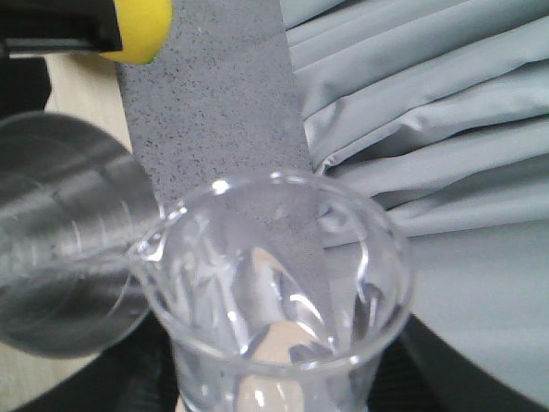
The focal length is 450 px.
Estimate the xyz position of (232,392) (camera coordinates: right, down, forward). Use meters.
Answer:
(-0.008, 0.035, 0.087)

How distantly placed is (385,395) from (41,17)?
0.445 ft

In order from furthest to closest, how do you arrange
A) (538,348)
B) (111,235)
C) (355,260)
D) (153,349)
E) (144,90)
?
(538,348) > (144,90) > (355,260) > (111,235) > (153,349)

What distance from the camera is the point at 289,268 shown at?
124 mm

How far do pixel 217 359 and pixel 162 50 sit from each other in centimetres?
33.1

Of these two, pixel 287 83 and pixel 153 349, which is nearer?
pixel 153 349

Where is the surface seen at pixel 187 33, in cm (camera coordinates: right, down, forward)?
(-7.6, -15.0, 39.3)

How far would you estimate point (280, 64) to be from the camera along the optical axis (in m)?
0.55

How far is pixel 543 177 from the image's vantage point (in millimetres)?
468

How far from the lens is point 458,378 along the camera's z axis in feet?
0.24

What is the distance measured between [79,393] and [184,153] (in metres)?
0.30

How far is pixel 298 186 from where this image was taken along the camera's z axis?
124 mm

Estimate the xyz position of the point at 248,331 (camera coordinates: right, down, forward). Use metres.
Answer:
(-0.007, 0.034, 0.123)

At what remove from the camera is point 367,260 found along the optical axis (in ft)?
0.45

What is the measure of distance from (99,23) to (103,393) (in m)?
0.13

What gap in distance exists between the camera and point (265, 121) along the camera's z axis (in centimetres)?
49.3

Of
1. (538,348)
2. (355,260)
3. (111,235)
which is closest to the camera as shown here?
(111,235)

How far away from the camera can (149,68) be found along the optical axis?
0.34 metres

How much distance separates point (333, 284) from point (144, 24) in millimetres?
182

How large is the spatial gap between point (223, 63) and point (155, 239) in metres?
0.36

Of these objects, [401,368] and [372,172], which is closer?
[401,368]

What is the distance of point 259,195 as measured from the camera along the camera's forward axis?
114mm

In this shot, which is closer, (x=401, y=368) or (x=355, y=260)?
(x=401, y=368)
